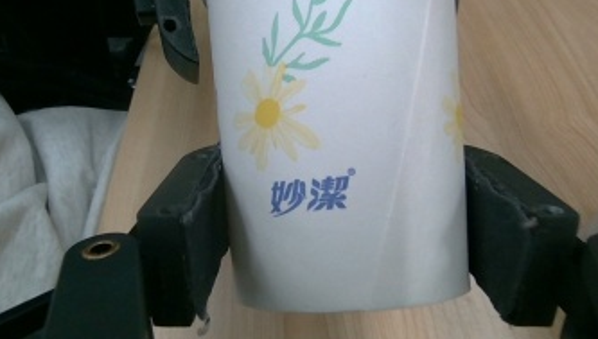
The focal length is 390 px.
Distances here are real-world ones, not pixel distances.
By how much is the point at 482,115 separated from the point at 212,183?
0.22m

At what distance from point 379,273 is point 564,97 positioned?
0.24 meters

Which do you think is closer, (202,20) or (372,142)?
(372,142)

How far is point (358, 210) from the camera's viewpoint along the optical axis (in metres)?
0.07

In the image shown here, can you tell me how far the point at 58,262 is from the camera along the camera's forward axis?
0.24m

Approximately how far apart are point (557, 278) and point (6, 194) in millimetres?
306

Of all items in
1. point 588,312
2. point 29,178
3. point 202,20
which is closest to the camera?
point 588,312

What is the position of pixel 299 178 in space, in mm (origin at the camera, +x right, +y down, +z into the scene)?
(0, 2, 74)

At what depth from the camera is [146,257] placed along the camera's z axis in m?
0.07

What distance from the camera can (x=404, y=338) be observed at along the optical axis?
18.4cm

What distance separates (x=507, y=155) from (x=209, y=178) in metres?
0.21

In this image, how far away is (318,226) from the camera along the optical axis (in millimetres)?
74

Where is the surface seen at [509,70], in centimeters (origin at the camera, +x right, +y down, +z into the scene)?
(14.8, -7.0, 26.9)

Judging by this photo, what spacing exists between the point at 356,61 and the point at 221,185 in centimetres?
3.8

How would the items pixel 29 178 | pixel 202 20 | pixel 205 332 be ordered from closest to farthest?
1. pixel 205 332
2. pixel 29 178
3. pixel 202 20

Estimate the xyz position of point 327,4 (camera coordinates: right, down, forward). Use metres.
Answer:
(0.005, -0.030, 0.070)

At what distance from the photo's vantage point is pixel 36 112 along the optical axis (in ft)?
1.04

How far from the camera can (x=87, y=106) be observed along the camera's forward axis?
333 millimetres

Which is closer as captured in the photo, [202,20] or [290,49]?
[290,49]

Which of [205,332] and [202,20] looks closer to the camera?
[205,332]

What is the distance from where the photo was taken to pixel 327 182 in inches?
2.88

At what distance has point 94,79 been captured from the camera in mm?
329

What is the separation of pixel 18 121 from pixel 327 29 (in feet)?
1.06
